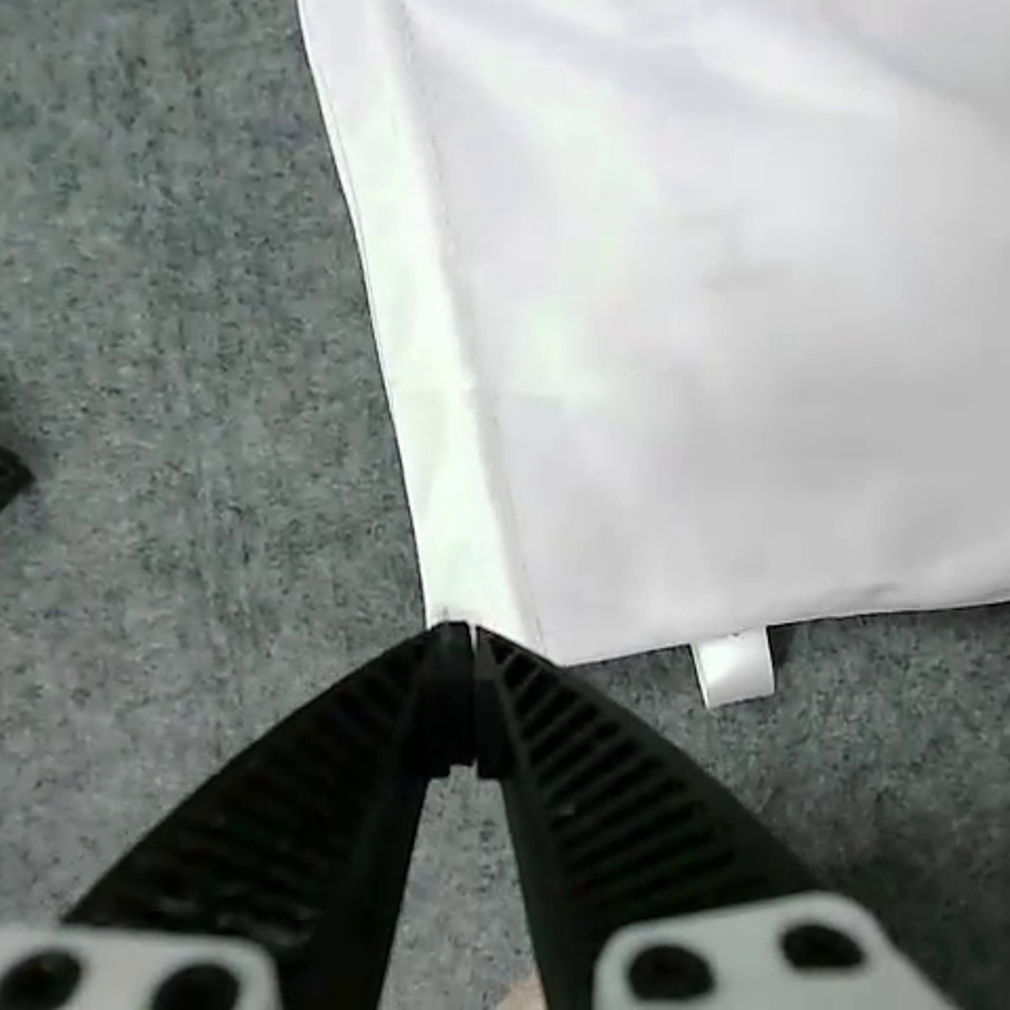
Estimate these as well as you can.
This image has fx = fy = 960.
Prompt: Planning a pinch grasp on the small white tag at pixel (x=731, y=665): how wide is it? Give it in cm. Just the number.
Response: 1.5

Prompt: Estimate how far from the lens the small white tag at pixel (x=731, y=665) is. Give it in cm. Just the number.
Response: 18.9

